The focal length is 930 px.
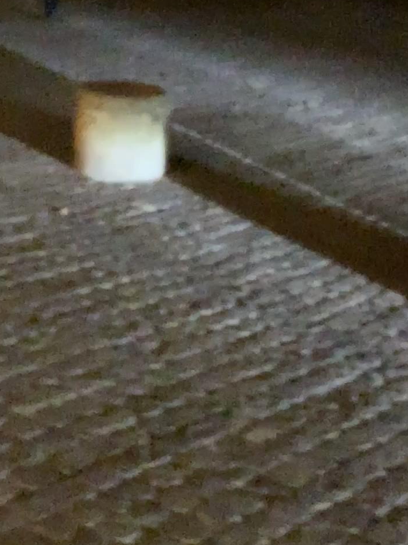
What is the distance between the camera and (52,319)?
318 centimetres

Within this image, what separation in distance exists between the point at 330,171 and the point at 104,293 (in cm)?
201

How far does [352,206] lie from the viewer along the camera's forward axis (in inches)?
184

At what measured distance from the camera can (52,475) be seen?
228cm

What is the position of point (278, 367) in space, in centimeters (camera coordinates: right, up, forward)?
(24, -30, 297)

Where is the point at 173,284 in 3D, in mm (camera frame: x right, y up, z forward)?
(-116, -46, 3601)

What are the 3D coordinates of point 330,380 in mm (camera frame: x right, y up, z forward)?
(395, -336, 2915)

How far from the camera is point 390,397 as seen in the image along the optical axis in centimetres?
284

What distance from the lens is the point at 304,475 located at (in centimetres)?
238

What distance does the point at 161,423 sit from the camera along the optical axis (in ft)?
8.46

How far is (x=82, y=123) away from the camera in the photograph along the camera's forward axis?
16.0ft

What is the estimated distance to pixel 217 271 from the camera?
378 centimetres

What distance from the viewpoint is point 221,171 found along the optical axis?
16.3 ft
